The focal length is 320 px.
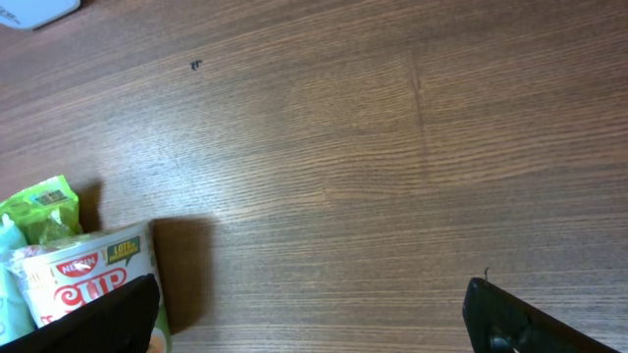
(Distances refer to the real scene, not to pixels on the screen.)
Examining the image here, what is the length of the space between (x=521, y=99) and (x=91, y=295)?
0.310 metres

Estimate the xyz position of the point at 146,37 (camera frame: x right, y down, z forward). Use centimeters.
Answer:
(-14.7, -12.3, 28.3)

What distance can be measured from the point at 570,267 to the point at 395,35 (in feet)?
0.636

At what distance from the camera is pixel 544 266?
20.6cm

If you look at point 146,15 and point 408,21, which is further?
point 146,15

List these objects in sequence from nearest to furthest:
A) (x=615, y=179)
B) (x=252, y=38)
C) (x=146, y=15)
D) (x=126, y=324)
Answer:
(x=126, y=324) < (x=615, y=179) < (x=252, y=38) < (x=146, y=15)

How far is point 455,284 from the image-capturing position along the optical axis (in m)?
0.218

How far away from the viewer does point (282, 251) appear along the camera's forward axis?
25.0 centimetres

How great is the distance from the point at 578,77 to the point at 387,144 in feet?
0.416

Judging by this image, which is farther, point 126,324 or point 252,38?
point 252,38

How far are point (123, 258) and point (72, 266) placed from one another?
2.9 cm

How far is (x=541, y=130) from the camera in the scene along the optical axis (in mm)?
207

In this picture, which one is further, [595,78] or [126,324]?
[595,78]

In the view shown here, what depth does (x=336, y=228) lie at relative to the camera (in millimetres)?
239

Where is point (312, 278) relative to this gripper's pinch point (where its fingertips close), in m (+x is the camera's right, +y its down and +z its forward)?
(0.001, 0.044, 0.148)

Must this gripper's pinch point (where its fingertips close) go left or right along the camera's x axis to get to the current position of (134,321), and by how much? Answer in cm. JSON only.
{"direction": "left", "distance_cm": 4.6}

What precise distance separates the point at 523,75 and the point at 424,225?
0.392 feet

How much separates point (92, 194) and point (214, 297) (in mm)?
153

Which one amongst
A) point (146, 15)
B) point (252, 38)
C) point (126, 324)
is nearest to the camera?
point (126, 324)

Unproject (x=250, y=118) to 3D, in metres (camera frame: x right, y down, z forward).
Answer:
(-0.049, -0.046, 0.257)

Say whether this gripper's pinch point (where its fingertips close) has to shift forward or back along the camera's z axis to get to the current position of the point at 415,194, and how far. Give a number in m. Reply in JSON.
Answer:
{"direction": "forward", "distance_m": 0.131}

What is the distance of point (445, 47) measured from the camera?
0.222 m

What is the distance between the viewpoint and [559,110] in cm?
20.5

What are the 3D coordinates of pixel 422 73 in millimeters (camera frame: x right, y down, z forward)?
(79, -73, 226)

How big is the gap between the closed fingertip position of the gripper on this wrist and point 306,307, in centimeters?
16.4

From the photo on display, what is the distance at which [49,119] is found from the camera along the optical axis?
1.016 feet

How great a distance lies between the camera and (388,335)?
0.229 meters
